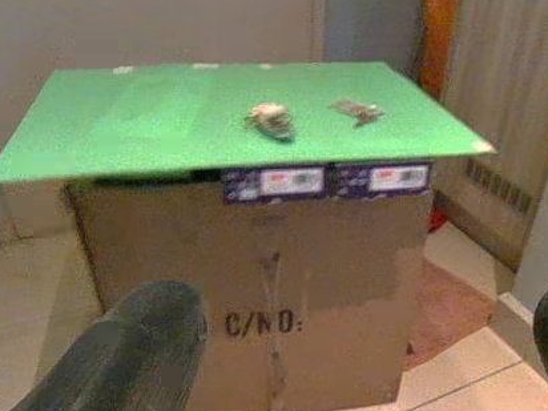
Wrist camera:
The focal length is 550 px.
> What's the grasp width for the small pale keychain charm at [270, 119] in mm?
63
